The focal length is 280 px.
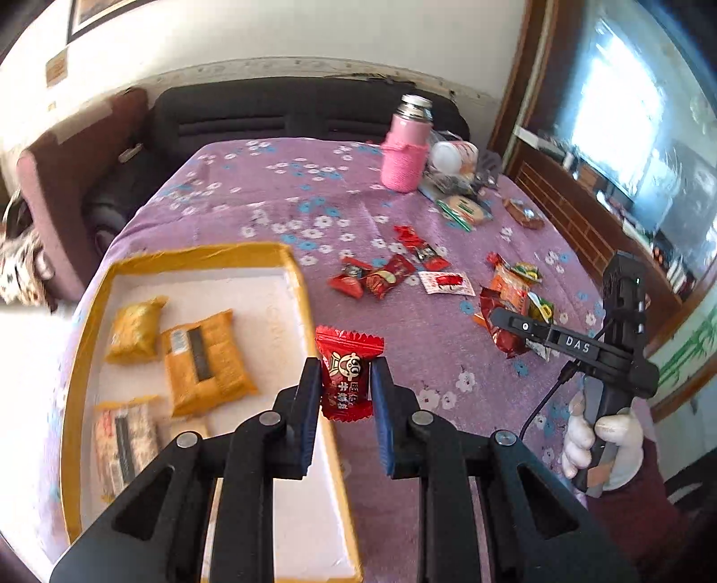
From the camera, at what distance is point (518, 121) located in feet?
3.83

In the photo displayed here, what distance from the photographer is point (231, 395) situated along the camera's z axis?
20.0cm

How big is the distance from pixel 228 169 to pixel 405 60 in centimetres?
148.8

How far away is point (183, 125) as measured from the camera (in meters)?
1.11

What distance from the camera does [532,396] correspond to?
0.809 ft

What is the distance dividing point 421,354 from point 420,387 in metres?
0.04

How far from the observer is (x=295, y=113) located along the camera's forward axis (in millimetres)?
1204

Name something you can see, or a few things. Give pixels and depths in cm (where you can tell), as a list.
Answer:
- shallow yellow-rimmed white cardboard box [296,269]: 26.9 cm
- small red foil-wrapped candy [347,375]: 11.4 cm
- bench [269,197]

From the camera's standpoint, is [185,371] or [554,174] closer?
[185,371]

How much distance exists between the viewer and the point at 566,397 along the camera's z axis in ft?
0.80

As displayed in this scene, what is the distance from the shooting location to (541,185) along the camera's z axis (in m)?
1.01

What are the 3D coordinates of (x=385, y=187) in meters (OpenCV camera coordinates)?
(0.079, -0.207, 0.506)

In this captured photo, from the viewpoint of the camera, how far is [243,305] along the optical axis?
0.28m

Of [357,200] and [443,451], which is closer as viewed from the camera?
[443,451]

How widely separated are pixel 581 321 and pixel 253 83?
167.5cm

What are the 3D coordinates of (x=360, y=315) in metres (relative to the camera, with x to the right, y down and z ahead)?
(0.017, 0.023, 0.296)

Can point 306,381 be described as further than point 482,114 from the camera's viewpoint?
No

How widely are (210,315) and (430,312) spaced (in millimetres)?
244
